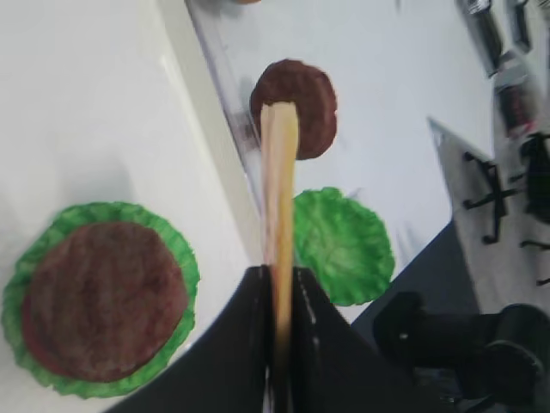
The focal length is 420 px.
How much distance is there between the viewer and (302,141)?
367mm

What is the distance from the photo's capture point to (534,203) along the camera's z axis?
9.028 ft

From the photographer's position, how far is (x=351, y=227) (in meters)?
0.372

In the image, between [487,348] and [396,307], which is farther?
[396,307]

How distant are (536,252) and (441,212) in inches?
143.29

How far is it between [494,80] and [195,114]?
1057 millimetres

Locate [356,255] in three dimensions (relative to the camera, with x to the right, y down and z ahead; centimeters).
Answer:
(7.2, 6.1, 37.9)

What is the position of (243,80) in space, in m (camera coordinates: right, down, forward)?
(-0.031, -0.102, 0.398)

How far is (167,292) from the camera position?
0.873 ft

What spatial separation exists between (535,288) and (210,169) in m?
3.999

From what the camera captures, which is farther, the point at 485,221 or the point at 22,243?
the point at 485,221

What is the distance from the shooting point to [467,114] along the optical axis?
3.136 feet

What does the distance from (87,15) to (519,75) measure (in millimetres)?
1651

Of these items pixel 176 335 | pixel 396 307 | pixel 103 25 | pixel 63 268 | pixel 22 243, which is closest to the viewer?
pixel 63 268

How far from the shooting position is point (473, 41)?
3.208ft

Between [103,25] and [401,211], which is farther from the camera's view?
[401,211]

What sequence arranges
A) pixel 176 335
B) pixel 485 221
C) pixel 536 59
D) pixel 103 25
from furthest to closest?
1. pixel 485 221
2. pixel 536 59
3. pixel 103 25
4. pixel 176 335

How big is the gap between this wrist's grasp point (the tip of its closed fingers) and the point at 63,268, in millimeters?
154

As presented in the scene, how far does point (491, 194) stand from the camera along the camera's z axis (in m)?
3.102

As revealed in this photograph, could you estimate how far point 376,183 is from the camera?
1.830ft

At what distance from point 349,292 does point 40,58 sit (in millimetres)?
310

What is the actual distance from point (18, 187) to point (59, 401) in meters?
0.131

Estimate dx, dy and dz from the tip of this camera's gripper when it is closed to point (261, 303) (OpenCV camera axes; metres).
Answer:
(-0.004, -0.002, -0.027)

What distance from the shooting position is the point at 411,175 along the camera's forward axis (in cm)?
63.0

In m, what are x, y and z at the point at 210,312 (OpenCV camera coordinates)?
(-0.052, 0.100, 0.339)

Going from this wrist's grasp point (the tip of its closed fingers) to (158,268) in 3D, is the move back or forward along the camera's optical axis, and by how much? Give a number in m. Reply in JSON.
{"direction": "forward", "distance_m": 0.142}

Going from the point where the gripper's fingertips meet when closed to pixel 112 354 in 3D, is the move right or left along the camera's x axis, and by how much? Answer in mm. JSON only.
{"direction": "left", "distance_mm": 92}
